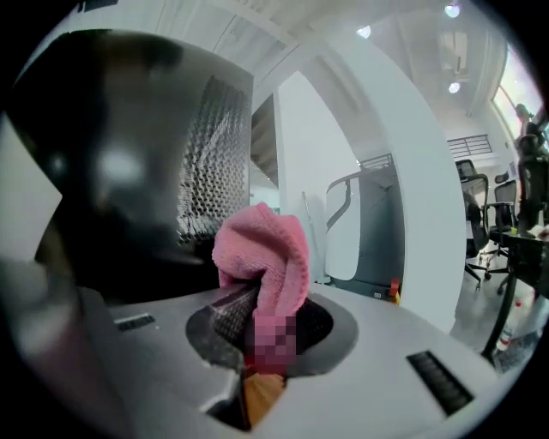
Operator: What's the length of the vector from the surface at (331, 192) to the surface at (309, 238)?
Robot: 470 millimetres
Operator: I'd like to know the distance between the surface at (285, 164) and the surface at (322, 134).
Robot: 1257 millimetres
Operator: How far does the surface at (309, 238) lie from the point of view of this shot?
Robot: 1190 millimetres
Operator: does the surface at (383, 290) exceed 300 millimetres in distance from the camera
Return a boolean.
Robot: True
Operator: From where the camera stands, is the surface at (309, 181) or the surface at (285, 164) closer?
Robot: The surface at (285, 164)
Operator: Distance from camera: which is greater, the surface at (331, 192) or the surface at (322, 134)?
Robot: The surface at (322, 134)
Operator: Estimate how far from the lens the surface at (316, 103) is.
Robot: 1892 millimetres
